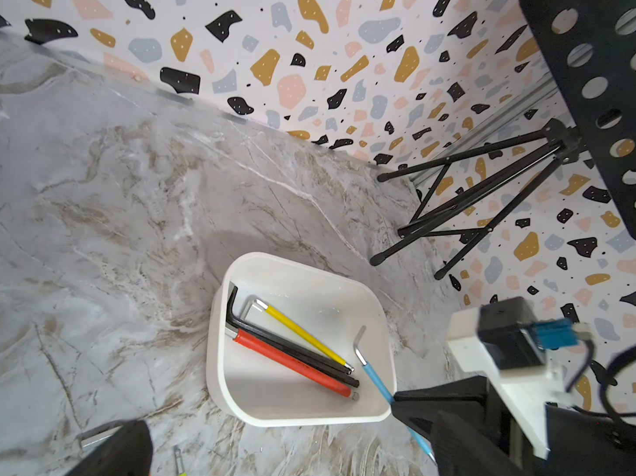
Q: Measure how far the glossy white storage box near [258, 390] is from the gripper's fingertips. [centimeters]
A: Approx. 25.0 centimeters
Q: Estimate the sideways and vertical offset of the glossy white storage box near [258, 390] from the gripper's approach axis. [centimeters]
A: Left: 3.8 centimeters / down: 17.7 centimeters
